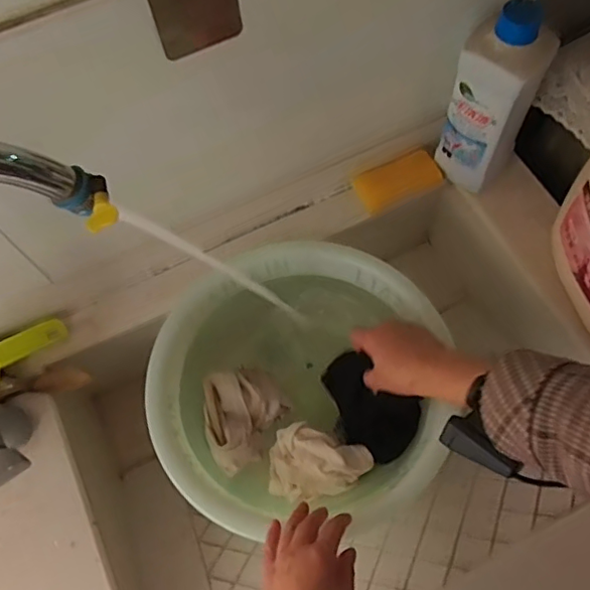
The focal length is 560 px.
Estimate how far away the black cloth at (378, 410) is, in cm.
62.1
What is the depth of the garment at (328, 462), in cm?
62.5
